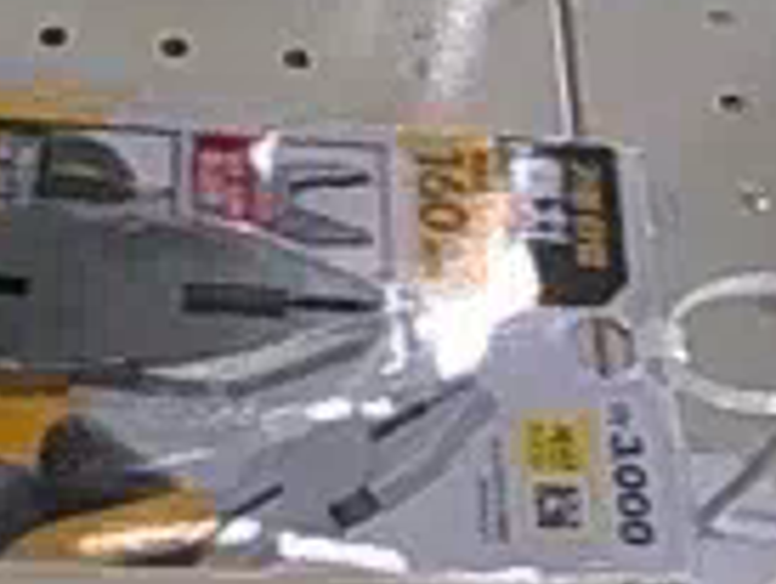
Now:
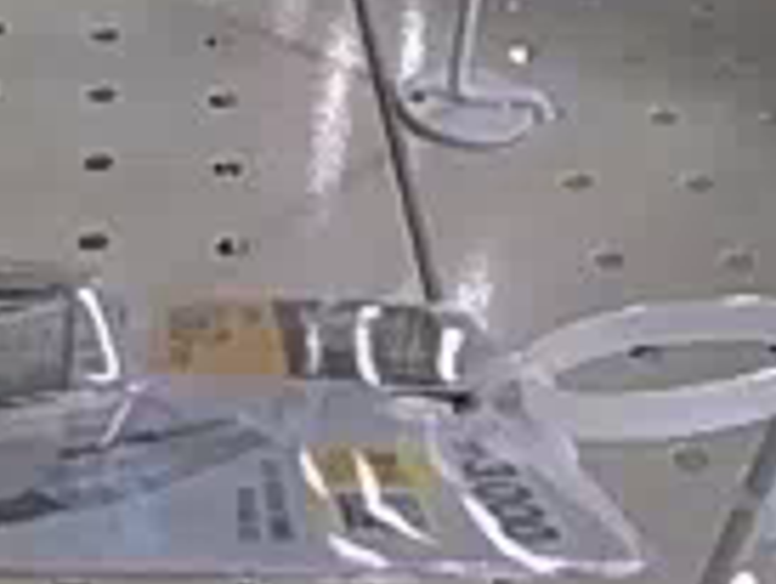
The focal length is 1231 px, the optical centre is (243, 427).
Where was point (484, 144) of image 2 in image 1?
out of view
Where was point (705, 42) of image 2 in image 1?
out of view
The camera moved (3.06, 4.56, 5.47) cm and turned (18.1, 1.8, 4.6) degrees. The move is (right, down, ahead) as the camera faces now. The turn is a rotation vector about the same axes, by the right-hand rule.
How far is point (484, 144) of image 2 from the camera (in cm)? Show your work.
Same point in image 1: out of view, so can't triangulate
Estimated depth ≈ 29.0 cm
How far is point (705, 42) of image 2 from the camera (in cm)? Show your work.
Same point in image 1: out of view, so can't triangulate
Estimated depth ≈ 33.6 cm
